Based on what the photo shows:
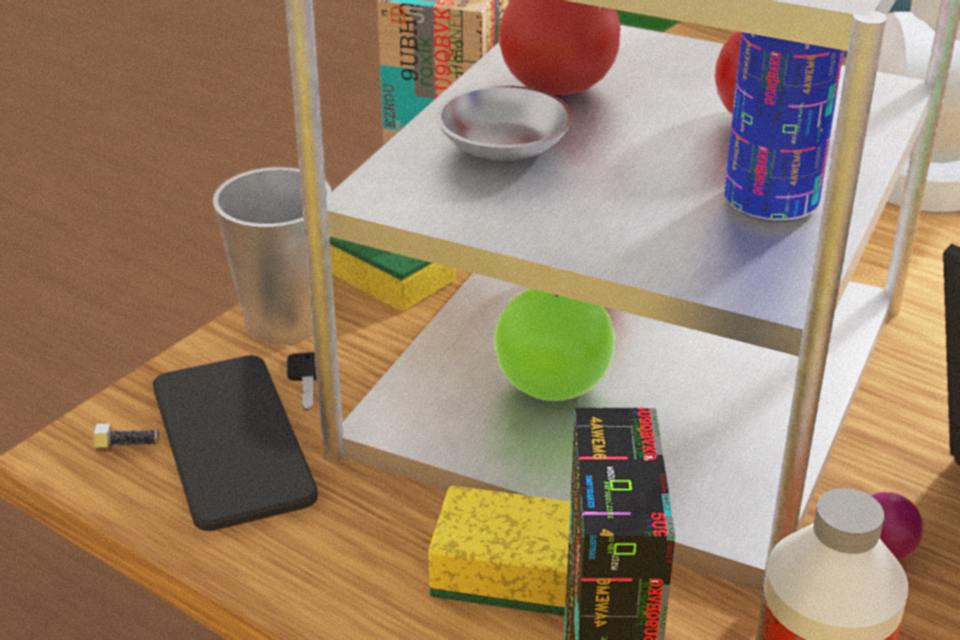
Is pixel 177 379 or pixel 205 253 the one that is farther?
pixel 205 253

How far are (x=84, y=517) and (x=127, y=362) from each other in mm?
1179

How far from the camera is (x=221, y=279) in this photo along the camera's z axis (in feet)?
7.11

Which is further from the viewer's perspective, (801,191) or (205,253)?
(205,253)

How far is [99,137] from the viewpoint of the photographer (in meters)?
2.55

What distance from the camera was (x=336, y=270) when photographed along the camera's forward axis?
3.446 feet

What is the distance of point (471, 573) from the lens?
0.77m

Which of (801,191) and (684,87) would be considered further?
(684,87)

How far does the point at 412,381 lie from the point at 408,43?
0.24 meters

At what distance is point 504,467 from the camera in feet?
2.80

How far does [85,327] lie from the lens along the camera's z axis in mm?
2062

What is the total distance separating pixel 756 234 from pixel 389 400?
27.1 centimetres

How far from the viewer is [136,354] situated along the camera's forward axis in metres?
2.01

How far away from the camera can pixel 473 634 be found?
767 mm

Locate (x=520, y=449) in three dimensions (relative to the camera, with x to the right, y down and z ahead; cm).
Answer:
(2.5, 7.9, 86.8)

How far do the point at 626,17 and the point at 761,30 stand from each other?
6.906 feet

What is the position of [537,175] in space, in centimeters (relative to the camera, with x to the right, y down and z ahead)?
(3.3, -8.3, 81.7)
